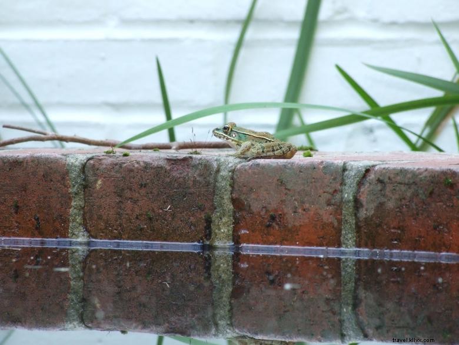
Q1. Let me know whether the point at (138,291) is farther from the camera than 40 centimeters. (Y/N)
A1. Y

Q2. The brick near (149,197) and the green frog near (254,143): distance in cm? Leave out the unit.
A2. 9.8

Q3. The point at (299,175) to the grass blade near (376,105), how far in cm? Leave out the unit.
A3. 17.9

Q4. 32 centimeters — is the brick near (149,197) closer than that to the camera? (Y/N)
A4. N

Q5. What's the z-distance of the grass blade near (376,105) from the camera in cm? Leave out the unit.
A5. 83.7

